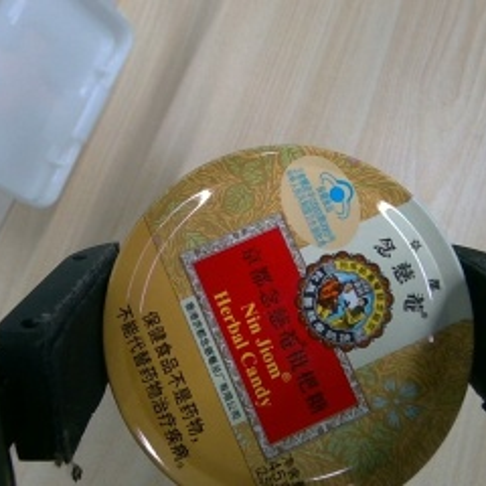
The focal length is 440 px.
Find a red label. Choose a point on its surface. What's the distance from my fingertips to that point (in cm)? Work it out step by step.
Where the fingertips would meet: pixel (278, 272), depth ≈ 11.4 cm
Red label: pixel (290, 369), depth ≈ 7.8 cm
Forward = object depth - fingertip depth = 7.8 - 11.4 = -3.6 cm
Right of the fingertips ≈ -0.1 cm
Down from the fingertips ≈ 1.5 cm
Distance = sqrt(forward^2 + right^2 + down^2) = sqrt((-3.6)^2 + (-0.1)^2 + 1.5^2) = 3.9 cm
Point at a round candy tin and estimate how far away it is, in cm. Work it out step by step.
Pixel: (290, 329)
Edges: (106, 315), (470, 315)
Size in the image = 470 - 106 = 364 px
Actual size ≈ 6.7 cm
Distance from the camera = focal length * actual size / size in the image = 440 * 6.7 / 364 = 8.1 cm
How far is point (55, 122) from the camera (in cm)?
13.8
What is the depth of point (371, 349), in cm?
7.8
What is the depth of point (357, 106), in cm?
21.0
